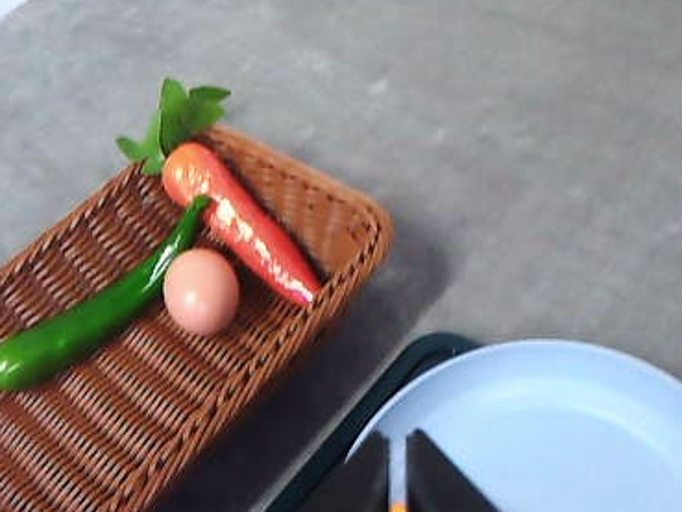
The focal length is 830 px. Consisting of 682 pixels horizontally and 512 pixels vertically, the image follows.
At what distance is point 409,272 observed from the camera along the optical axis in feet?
1.704

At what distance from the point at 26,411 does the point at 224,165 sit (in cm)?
18.8

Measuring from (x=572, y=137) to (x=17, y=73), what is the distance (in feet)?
1.668

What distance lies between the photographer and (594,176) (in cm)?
53.7

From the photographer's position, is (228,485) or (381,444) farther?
(228,485)

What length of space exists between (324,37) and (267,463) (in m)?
0.394

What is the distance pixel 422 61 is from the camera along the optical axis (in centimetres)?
65.9

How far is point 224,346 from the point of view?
19.80 inches

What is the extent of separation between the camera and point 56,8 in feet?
2.780

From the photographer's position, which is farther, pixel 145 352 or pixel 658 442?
pixel 145 352

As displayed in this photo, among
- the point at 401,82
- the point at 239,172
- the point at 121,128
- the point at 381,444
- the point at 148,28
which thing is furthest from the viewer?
the point at 148,28

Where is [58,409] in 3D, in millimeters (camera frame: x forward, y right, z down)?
(501, -165, 90)

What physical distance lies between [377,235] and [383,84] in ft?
0.742

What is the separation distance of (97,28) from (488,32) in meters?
0.376

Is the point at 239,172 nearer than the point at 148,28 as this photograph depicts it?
Yes

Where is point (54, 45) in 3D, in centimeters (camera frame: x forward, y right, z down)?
(80.1, -26.7, -19.7)

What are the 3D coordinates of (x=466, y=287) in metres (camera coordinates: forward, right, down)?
(0.502, 0.076, 0.019)

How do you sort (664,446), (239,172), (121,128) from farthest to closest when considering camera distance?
(121,128) → (239,172) → (664,446)

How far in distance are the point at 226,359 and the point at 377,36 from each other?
331 millimetres

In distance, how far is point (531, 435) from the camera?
16.53 inches

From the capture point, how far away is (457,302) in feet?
1.627

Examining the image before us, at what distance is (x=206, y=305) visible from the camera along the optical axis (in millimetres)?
479

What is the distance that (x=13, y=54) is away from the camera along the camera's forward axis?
807 millimetres
